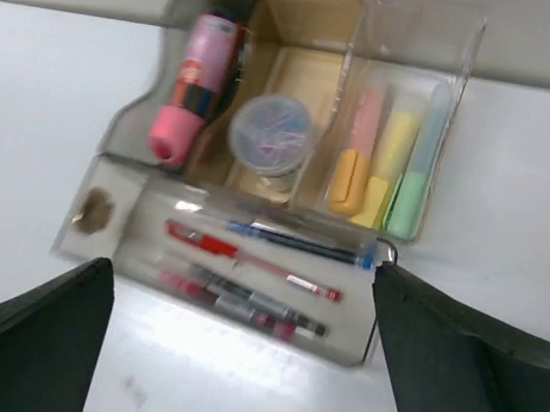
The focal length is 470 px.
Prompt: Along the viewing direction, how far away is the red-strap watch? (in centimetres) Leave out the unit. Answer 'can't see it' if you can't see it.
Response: can't see it

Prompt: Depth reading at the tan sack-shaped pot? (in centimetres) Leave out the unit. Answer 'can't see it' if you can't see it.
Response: can't see it

Prompt: Give a pixel on a pink stubby cylinder, and its distance along the optical axis in centimetres. Answer 'can't see it' if you can't see it.
Response: 193,84, 37.0 centimetres

